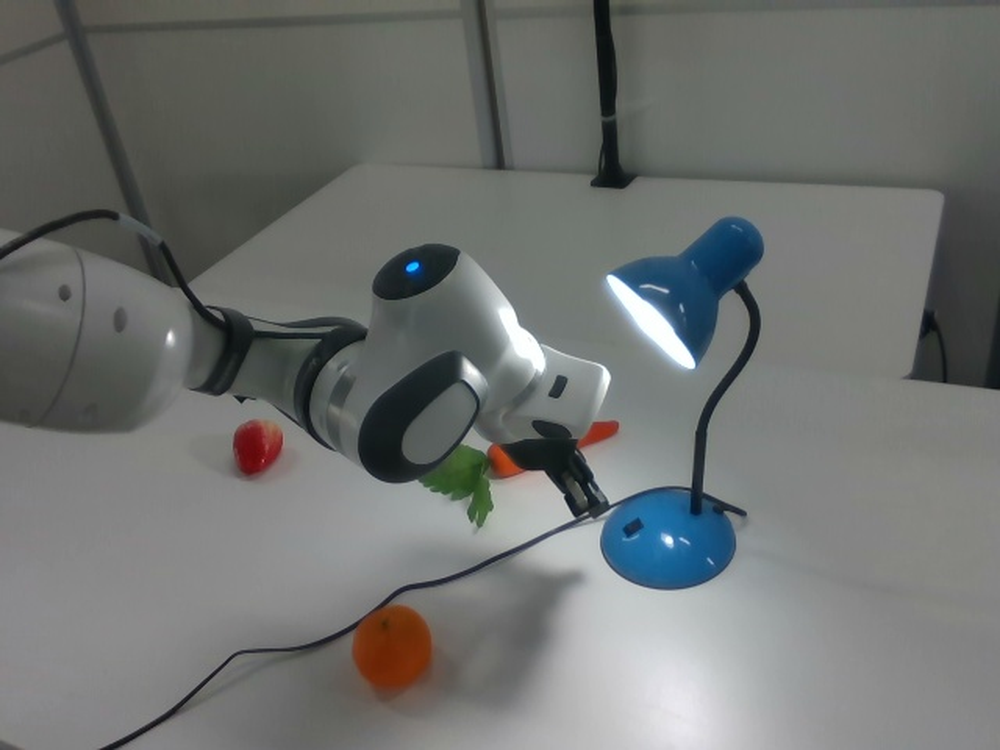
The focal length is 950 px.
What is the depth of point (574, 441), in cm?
83.0
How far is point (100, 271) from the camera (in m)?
0.54
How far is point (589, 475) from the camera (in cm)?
88.5
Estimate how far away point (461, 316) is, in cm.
69.8
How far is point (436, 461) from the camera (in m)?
0.71
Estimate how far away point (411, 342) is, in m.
0.69
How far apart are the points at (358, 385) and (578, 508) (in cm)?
25.2
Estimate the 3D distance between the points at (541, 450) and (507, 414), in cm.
6.7
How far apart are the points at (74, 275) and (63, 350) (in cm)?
4.4
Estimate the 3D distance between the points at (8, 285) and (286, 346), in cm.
26.7
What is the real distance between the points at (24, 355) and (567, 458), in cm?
46.1
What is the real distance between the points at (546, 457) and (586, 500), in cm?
5.8
